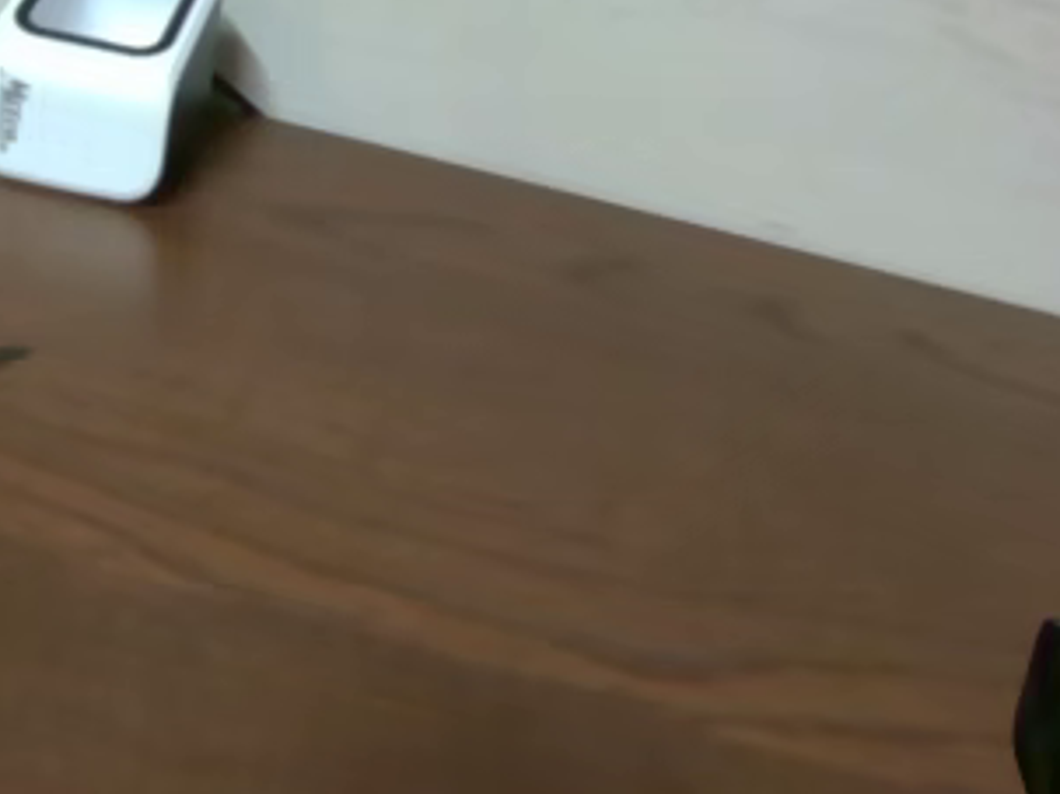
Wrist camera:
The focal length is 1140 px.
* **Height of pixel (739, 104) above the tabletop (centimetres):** 7.2
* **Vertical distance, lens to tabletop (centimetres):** 24.4
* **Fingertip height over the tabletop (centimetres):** 16.7
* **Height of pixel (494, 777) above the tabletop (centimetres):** 0.0
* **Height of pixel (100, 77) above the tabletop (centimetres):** 5.7
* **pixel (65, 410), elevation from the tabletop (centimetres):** 0.0
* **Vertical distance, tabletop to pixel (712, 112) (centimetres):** 6.4
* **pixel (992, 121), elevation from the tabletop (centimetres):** 9.4
